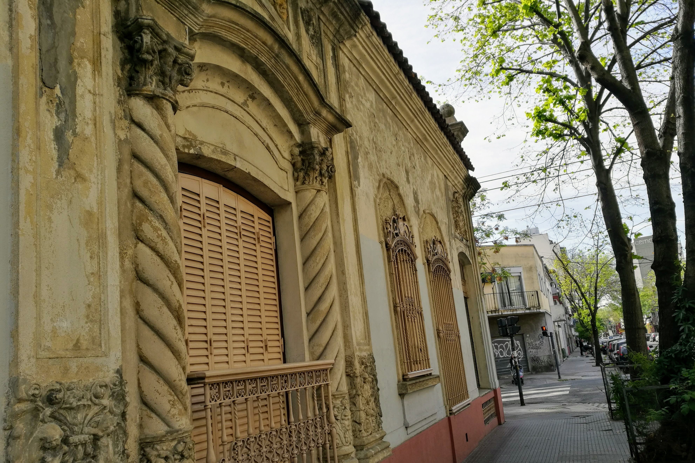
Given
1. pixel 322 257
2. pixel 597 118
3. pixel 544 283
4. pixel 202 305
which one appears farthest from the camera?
pixel 544 283

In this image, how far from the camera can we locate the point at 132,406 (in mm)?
3256

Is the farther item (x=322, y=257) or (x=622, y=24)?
(x=622, y=24)

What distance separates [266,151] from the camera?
568 cm

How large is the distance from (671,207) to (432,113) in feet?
16.4

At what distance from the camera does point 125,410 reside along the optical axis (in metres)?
3.10

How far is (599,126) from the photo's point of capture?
12359 mm

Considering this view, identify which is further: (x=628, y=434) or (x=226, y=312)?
(x=628, y=434)

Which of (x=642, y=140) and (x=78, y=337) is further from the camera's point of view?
(x=642, y=140)

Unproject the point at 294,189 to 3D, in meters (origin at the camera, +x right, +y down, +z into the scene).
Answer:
(-0.56, -0.45, 6.12)

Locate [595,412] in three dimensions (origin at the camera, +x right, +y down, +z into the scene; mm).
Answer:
(6107, 4452, 14242)

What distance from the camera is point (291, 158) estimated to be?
242 inches

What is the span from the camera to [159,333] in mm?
3445

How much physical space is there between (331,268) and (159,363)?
279 centimetres

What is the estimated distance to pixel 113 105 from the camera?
3486mm

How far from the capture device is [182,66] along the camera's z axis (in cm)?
405

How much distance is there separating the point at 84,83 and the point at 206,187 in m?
1.80

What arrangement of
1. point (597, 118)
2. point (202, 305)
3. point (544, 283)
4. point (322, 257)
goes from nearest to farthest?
1. point (202, 305)
2. point (322, 257)
3. point (597, 118)
4. point (544, 283)

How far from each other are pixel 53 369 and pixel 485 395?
11475 mm

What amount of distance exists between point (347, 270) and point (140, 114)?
3.25m

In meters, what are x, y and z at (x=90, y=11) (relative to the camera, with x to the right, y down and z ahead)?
(-1.51, -1.29, 3.39)

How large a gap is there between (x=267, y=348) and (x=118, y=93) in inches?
108

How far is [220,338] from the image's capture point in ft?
15.5
